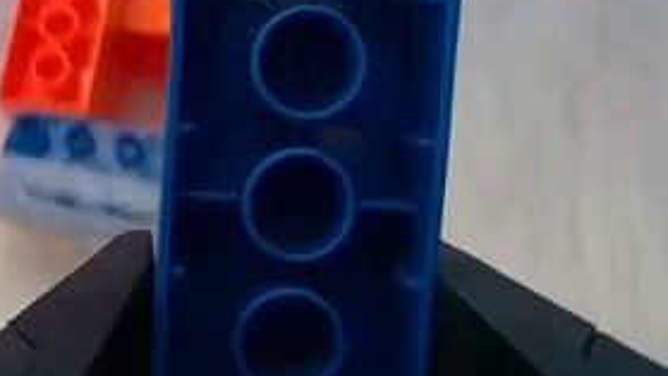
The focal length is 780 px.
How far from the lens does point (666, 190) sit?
31.1 cm

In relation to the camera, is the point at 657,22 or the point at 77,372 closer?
the point at 77,372

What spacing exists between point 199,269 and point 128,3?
0.201 meters

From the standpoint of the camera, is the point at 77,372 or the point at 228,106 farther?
the point at 228,106

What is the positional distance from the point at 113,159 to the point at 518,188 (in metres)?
0.152

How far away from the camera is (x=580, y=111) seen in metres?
0.324

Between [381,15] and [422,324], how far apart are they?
0.118ft

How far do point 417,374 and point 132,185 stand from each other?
147mm

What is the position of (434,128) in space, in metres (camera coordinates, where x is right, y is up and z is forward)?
(0.011, 0.007, 0.090)

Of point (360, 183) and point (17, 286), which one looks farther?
point (17, 286)

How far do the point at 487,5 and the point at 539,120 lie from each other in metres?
0.059

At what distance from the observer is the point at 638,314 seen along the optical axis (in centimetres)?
28.5

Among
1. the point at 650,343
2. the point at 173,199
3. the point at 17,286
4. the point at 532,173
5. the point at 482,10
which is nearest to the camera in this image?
the point at 173,199

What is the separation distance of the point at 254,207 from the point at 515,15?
279 millimetres

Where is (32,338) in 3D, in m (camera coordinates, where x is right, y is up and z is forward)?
(-0.028, -0.014, 0.070)

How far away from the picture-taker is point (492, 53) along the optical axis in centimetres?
33.2

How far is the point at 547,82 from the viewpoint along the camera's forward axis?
0.328 meters

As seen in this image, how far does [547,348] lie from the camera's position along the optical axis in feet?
0.250

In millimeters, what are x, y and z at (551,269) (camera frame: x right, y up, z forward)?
(72, -27, 289)

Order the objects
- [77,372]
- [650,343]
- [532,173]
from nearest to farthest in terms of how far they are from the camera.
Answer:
[77,372] < [650,343] < [532,173]

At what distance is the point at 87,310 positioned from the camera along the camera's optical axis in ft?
0.251

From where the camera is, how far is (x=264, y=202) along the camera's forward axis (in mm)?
91

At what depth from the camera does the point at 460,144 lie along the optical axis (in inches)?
12.15
